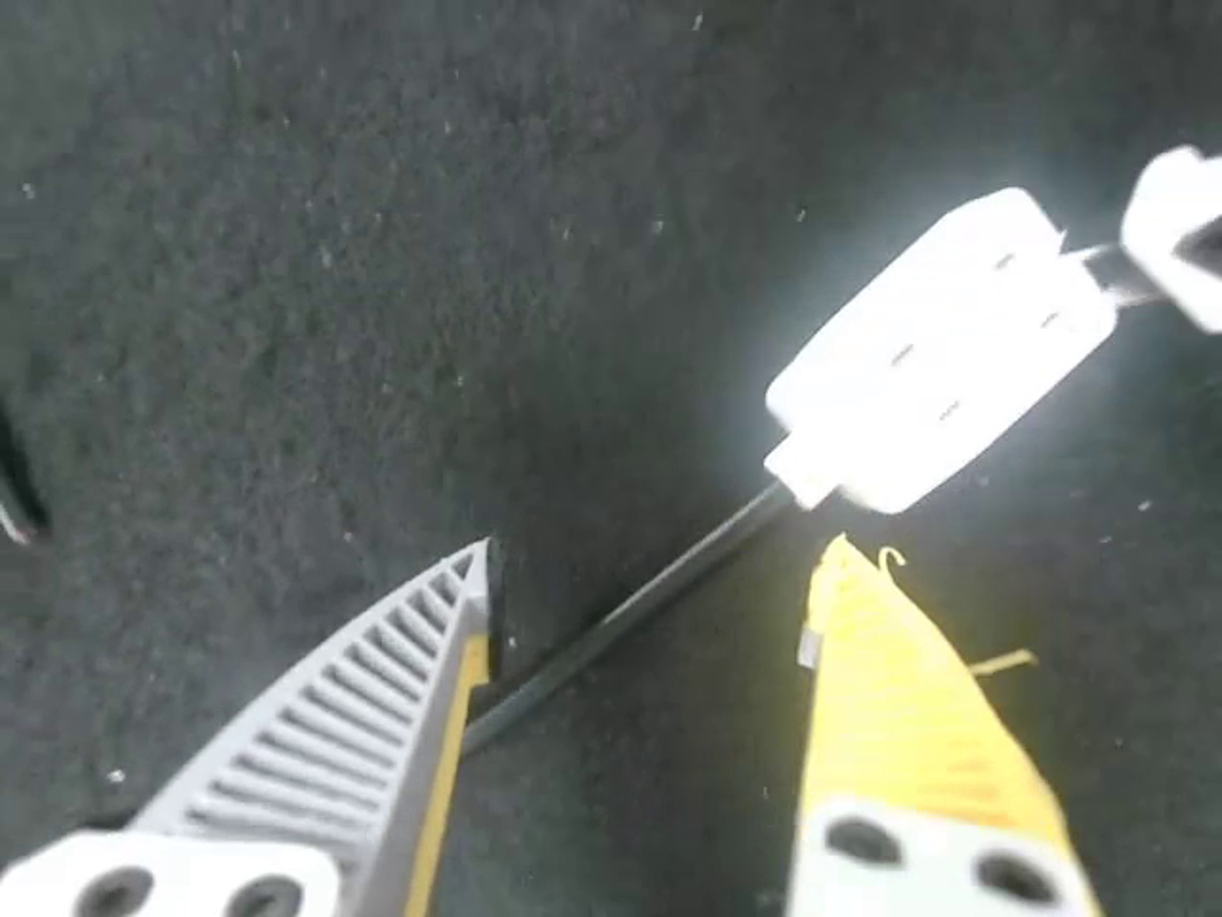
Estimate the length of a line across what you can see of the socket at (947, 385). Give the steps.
Actual size: about 3.2 cm
Opposite edges: (861, 290), (996, 439)
Size in pixels = sqrt((996 - 861)^2 + (439 - 290)^2) = 201 px
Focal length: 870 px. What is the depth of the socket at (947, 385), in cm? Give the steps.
Depth = focal length * actual size / size in pixels = 870 * 3.2 / 201 = 13.9 cm
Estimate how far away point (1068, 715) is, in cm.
15.8
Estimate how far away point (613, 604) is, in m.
0.15
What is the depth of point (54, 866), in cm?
6.8
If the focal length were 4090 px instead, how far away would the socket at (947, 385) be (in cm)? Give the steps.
Depth = focal length * actual size / size in pixels = 4090 * 3.2 / 201 = 65.1 cm
